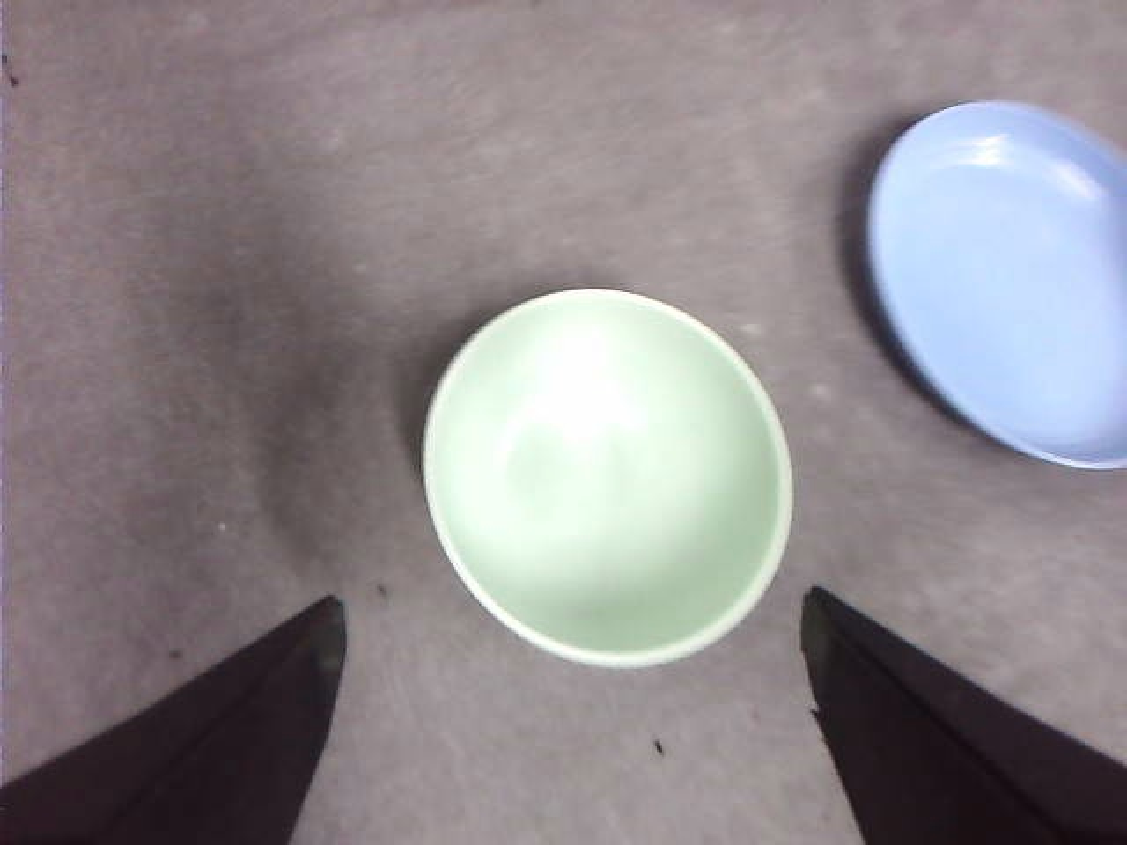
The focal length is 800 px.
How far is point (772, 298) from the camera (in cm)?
39.0
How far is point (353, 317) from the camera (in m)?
0.337
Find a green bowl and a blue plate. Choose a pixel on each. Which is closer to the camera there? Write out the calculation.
Green bowl: pixel (608, 462), depth ~ 33.9 cm
Blue plate: pixel (999, 201), depth ~ 43.7 cm
Compare the depths: 33.9 < 43.7
Closer to the camera: green bowl
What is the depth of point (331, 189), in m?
0.350
